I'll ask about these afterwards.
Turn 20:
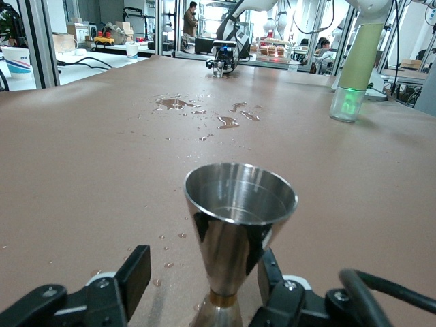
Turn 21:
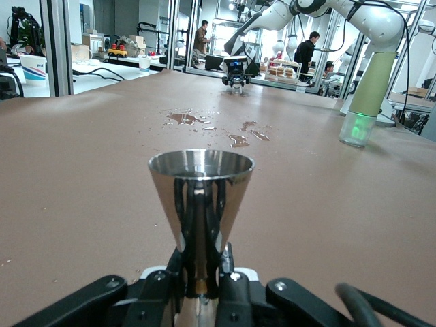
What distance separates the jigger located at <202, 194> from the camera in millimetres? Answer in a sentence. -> It's about 98 millimeters away.
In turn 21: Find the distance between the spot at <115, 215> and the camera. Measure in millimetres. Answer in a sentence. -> The spot at <115, 215> sits about 278 millimeters away.
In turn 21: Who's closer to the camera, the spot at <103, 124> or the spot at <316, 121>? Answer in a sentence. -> I'd say the spot at <103, 124>.
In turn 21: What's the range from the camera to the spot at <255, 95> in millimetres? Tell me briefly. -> Roughly 1324 millimeters from the viewpoint.
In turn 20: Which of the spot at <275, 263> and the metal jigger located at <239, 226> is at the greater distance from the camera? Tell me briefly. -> The spot at <275, 263>.
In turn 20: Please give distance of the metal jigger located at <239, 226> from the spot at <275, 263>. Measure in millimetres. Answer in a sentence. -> They're about 57 millimeters apart.
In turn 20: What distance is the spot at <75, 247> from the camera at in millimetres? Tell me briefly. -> About 223 millimeters from the camera.
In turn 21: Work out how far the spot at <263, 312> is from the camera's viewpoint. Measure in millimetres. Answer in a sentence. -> That's 107 millimeters.
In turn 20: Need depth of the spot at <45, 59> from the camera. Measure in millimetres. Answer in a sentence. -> I'd estimate 617 millimeters.
